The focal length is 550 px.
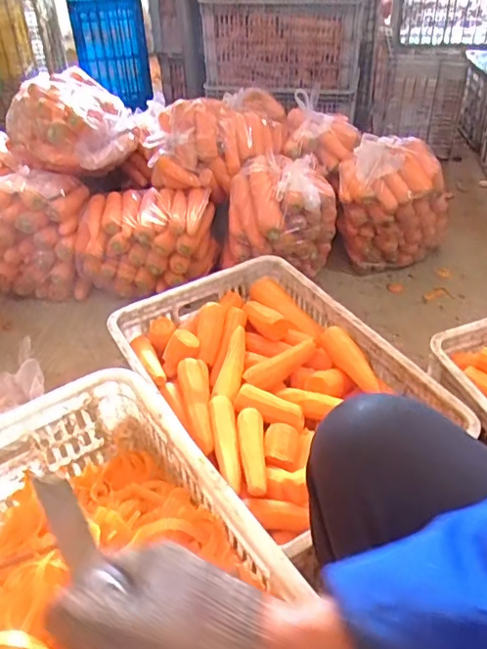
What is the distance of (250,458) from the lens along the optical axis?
73.5 cm

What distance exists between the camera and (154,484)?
771 mm

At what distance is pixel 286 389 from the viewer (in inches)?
34.31

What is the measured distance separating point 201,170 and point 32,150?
0.447 meters

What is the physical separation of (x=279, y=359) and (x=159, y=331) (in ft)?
0.737

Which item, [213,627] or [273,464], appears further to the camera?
[273,464]

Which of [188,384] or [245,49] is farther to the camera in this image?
[245,49]

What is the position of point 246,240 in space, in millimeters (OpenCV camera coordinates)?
(9, -206, 1361)

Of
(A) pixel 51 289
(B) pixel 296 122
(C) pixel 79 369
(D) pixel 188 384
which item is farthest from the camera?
(B) pixel 296 122

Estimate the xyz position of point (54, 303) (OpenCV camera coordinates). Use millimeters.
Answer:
(-493, -55, 1449)

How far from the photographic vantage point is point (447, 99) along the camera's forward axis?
2253 millimetres

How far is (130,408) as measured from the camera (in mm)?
813

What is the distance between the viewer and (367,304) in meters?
1.406

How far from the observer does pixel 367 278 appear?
57.93 inches

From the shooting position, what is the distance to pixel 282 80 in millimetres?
2043

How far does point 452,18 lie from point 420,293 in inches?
60.33

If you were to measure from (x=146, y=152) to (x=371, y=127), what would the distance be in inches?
46.39

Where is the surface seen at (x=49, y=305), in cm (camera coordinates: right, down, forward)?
(-50.4, -5.0, 144.5)

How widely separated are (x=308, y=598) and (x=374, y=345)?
435 mm

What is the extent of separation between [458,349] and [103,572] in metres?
0.676

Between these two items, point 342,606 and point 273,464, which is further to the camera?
point 273,464

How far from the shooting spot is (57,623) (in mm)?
293

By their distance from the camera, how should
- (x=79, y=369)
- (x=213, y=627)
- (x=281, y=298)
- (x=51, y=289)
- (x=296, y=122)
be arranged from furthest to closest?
(x=296, y=122)
(x=51, y=289)
(x=79, y=369)
(x=281, y=298)
(x=213, y=627)
